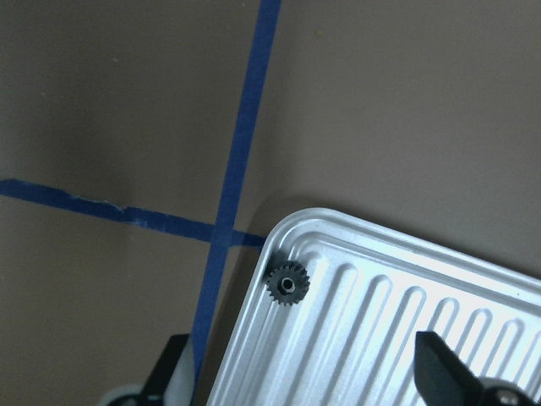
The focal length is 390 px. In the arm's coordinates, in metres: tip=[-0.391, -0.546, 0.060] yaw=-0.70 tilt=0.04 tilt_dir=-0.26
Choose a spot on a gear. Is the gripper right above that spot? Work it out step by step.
Gear: pixel (288, 283)
Where the gripper would land: (292, 306)
Gap right in the image ≈ -0.001 m
Gap up in the image ≈ 0.011 m
Image right, in the arm's axes = (cos(yaw), sin(yaw)) = (cos(-0.70), sin(-0.70)) = (0.765, -0.644)
Image up, in the arm's axes = (-sin(yaw), cos(yaw)) = (0.644, 0.765)
Move = gap right × image right + gap up × image up = -0.001 × (0.765, -0.644) + 0.011 × (0.644, 0.765) = (0.006, 0.009) m
New position = tip + move = (-0.391, -0.546) + (0.006, 0.009) = (-0.385, -0.537) m
Length of the move = √(0.006² + 0.009²) = 0.011 m
Lined up (within 0.02 m)? 0.011 < 0.02, so yes
